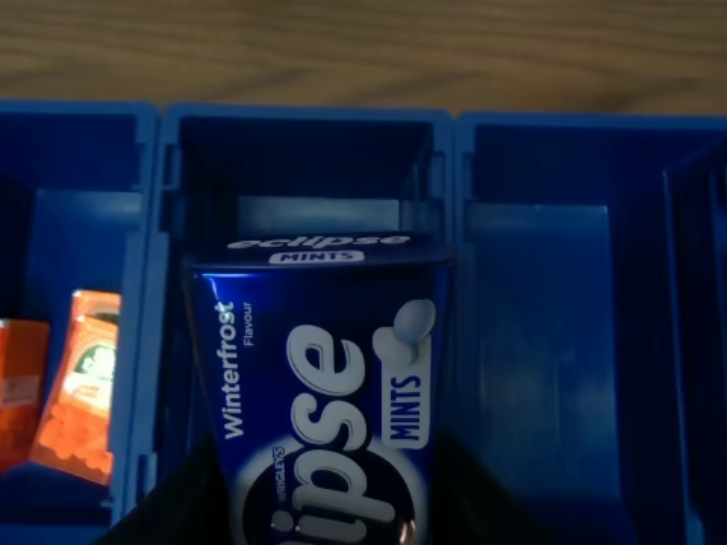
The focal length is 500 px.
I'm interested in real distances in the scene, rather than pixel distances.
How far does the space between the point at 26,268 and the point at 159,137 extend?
0.12 m

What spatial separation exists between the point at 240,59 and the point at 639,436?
0.27 metres

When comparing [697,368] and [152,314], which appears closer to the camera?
[152,314]

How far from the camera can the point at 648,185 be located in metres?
0.22

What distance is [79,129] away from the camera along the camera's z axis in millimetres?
185

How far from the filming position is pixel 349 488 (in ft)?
0.24

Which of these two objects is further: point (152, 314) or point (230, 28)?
point (230, 28)

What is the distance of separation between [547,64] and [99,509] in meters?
0.31

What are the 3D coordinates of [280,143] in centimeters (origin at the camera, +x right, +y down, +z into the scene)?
(-3.3, -5.1, 19.4)

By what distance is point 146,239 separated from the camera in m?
0.17

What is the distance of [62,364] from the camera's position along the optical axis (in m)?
0.21

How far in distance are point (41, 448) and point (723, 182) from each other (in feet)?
0.94

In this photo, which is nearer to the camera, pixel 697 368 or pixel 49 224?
pixel 697 368

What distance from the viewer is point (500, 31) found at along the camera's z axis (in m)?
0.27

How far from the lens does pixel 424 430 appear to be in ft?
0.24

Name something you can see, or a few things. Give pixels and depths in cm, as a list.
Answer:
- blue tray [146,144]: 17.4 cm

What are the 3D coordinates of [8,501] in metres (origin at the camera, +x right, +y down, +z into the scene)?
(-0.154, 0.100, 0.206)

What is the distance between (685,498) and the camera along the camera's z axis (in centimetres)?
18.7
